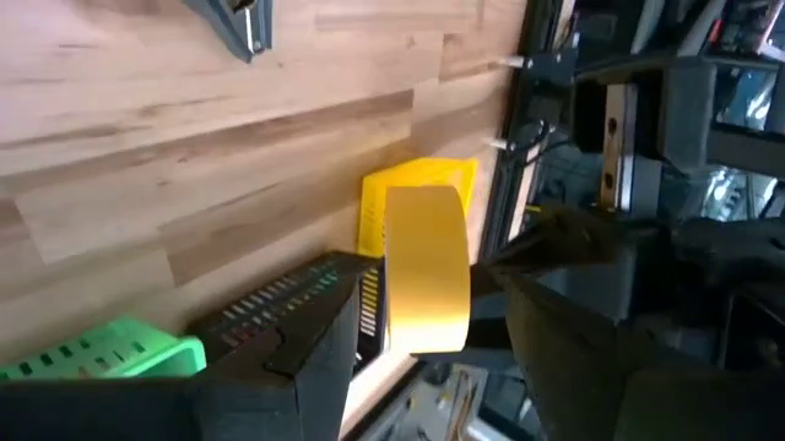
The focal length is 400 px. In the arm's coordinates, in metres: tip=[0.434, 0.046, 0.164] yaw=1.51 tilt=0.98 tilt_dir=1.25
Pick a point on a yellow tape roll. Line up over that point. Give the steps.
Yellow tape roll: at (426, 244)
Going straight down, the gripper lands at: (382, 264)
Offset right in the picture ≈ 0.013 m
Offset up in the picture ≈ 0.002 m
Picture right, in the arm's axes = (cos(yaw), sin(yaw)) = (cos(1.51), sin(1.51)) = (0.061, 0.998)
Picture up, in the arm's axes = (-sin(yaw), cos(yaw)) = (-0.998, 0.061)
Move = offset right × picture right + offset up × picture up = 0.013 × (0.061, 0.998) + 0.002 × (-0.998, 0.061) = (-0.001, 0.013) m
Target = tip + move = (0.434, 0.046) + (-0.001, 0.013) = (0.433, 0.059) m
Length of the move = √((-0.001)² + 0.013²) = 0.013 m
Lined up already (within 0.02 m)? 0.013 < 0.02, so yes
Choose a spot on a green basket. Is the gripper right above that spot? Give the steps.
Green basket: at (120, 349)
Going straight down, the gripper lands at: (382, 264)
Offset right in the picture ≈ -0.047 m
Offset up in the picture ≈ -0.079 m
Picture right, in the arm's axes = (cos(yaw), sin(yaw)) = (cos(1.51), sin(1.51)) = (0.061, 0.998)
Picture up, in the arm's axes = (-sin(yaw), cos(yaw)) = (-0.998, 0.061)
Move = offset right × picture right + offset up × picture up = -0.047 × (0.061, 0.998) + (-0.079) × (-0.998, 0.061) = (0.076, -0.052) m
Target = tip + move = (0.434, 0.046) + (0.076, -0.052) = (0.510, -0.006) m
Length of the move = √(0.076² + (-0.052)²) = 0.092 m
Lined up (within 0.02 m)? 0.092 ≥ 0.02, so no
